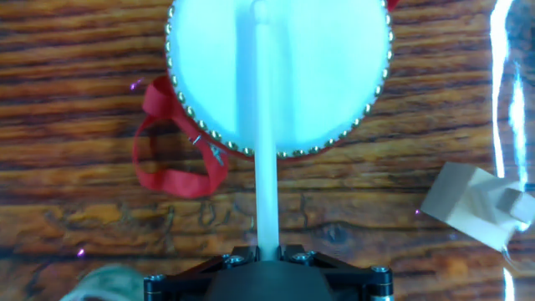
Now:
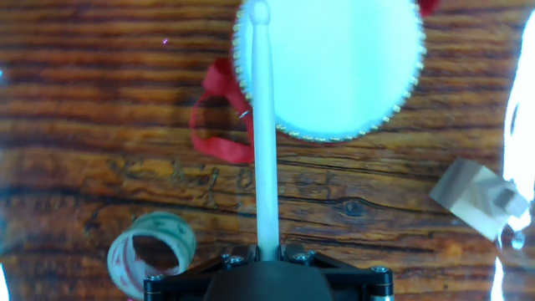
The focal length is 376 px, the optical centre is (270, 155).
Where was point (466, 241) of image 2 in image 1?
[469, 256]
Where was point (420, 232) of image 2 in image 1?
[416, 253]
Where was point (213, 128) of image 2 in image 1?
[162, 159]
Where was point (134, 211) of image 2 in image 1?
[81, 269]
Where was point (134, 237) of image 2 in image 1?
[80, 299]
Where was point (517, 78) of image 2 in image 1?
[497, 67]
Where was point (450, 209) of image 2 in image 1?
[447, 221]
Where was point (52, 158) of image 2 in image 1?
out of view
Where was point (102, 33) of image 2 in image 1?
[24, 64]
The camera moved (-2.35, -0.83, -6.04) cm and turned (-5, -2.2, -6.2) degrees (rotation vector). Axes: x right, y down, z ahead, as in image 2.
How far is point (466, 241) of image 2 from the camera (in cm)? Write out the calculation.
Match in image 1: (469, 256)
Lens distortion: small
Corrected for the turn = (469, 256) rotated by (5, 2.2, 6.2) degrees = (473, 245)
Parallax in x = 473 − 466 = 7 px, too small to triangulate
Depth ≈ 46.5 cm
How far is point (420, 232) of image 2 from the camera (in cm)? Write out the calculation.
Match in image 1: (416, 253)
Lens distortion: small
Corrected for the turn = (416, 253) rotated by (5, 2.2, 6.2) degrees = (420, 236)
Parallax in y = 236 − 232 = 4 px, too small to triangulate
Depth ≈ 46.5 cm
